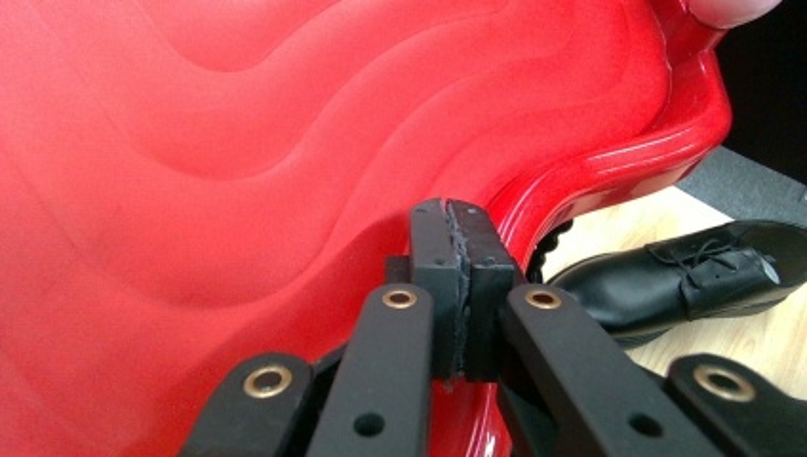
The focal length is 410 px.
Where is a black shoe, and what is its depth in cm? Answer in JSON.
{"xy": [722, 271], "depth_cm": 37.8}
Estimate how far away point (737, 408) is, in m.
0.051
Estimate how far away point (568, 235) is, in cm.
49.9
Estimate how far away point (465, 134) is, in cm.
15.2
